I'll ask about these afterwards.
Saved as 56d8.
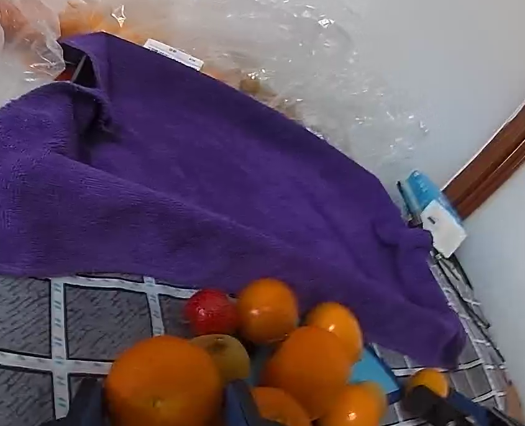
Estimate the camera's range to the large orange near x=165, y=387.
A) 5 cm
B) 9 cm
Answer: B
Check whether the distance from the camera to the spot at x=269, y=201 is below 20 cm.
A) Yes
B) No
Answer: B
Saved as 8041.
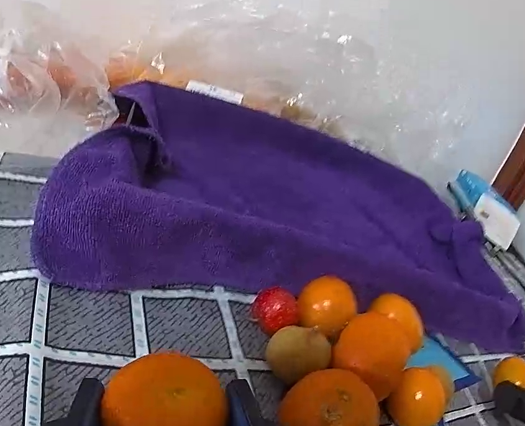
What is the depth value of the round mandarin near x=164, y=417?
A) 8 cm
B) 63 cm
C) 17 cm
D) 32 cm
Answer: A
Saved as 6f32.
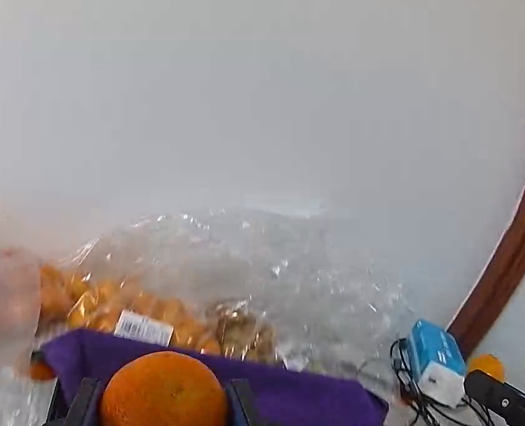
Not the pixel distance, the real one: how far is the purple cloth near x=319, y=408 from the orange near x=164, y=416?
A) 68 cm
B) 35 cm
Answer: B
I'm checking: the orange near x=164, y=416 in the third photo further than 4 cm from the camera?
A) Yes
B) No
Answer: A
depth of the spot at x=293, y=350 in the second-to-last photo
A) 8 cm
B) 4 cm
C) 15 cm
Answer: C
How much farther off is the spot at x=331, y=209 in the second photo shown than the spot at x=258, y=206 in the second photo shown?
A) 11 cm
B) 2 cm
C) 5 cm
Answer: C
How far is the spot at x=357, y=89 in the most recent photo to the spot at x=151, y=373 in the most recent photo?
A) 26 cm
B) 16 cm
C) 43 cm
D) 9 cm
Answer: C
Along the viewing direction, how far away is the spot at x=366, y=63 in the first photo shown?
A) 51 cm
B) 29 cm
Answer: A
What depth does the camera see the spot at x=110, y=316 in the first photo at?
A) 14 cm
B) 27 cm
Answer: A
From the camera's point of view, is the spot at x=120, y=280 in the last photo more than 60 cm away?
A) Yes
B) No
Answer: B
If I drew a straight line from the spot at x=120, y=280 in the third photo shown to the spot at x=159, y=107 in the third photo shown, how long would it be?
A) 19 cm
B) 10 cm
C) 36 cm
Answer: A
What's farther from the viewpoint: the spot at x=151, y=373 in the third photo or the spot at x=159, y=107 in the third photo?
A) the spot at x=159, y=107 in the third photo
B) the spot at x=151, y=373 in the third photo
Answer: A
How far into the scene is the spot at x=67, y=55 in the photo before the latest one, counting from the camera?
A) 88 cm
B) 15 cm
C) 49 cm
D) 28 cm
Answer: D
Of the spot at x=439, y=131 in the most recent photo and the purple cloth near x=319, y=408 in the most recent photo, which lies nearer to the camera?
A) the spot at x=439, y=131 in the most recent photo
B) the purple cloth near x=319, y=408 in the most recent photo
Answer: B
